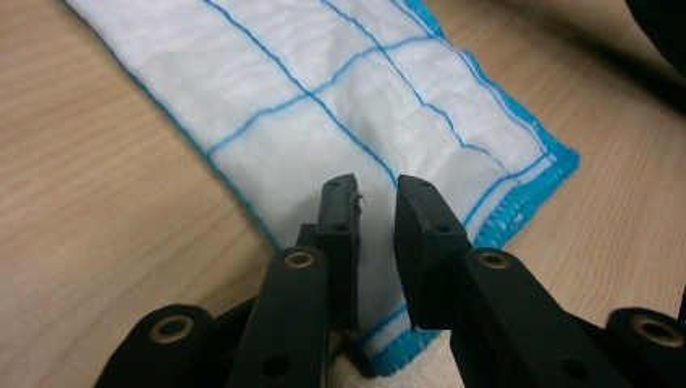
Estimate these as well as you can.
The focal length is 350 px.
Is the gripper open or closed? Partly open
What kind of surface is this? A light wood-grain tabletop
Between the point at (x=78, y=280) and the cloth near (x=340, y=80), what's closest to the camera? the point at (x=78, y=280)
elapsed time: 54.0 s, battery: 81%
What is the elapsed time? 54.0 s
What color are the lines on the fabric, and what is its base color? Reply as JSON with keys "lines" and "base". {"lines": "blue", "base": "white"}
